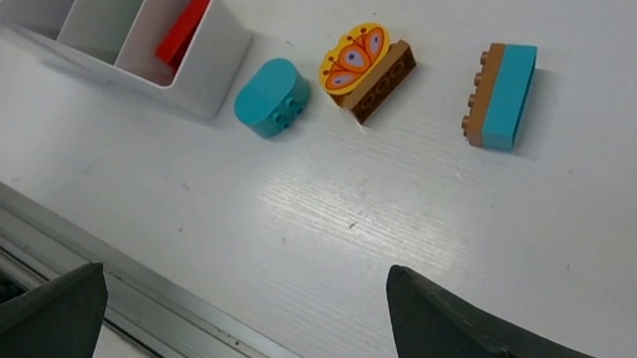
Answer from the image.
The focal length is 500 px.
1. A mislabeled point sits on the brown lego seen at (485,78) although it was supposed to mark the teal oval lego seen at (273,97). Is the mistake an offset to the right or left?
A) left
B) right
B
2. Should the operator aim the camera further right or left to push the brown lego seen at (485,78) out of the frame sooner?
A) left
B) right
A
